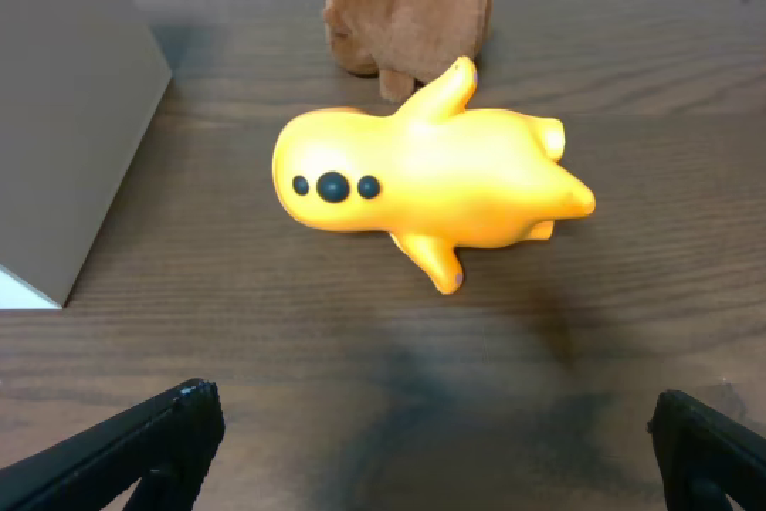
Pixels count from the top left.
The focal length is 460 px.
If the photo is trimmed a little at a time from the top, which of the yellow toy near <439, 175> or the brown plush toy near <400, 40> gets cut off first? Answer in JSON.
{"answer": "the brown plush toy"}

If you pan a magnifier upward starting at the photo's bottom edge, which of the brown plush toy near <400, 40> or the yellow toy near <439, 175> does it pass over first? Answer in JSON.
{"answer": "the yellow toy"}

